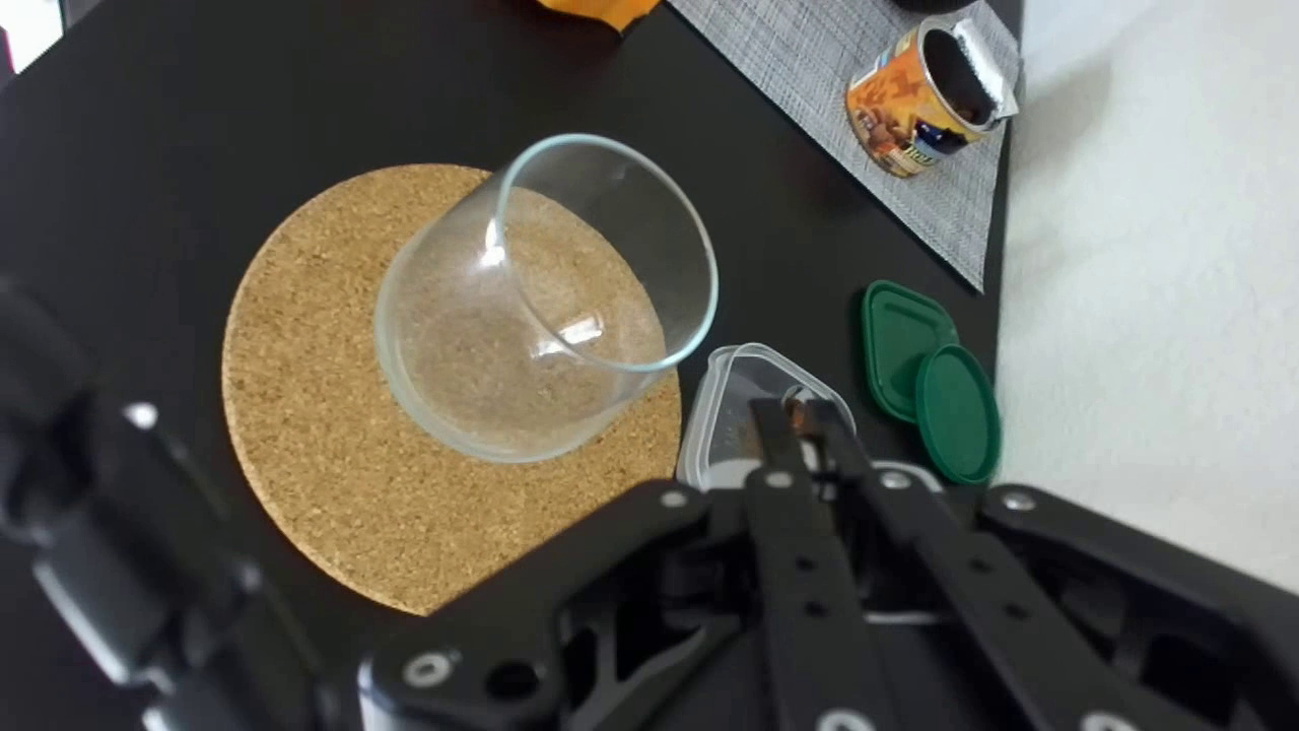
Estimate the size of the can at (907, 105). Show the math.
Real span ~ 10.1 cm
Edge pixels: (857, 135), (989, 57)
Apparent span = sqrt((989 - 857)**2 + (135 - 57)**2) = 153 px
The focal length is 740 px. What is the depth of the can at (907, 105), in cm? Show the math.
Distance from the camera = focal length * real span / apparent span = 740 * 10.1 / 153 = 48.8 cm
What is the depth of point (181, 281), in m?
0.245
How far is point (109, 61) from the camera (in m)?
0.252
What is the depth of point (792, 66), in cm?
48.3
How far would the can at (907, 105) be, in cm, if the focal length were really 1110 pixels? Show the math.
Distance from the camera = focal length * real span / apparent span = 1110 * 10.1 / 153 = 73.3 cm
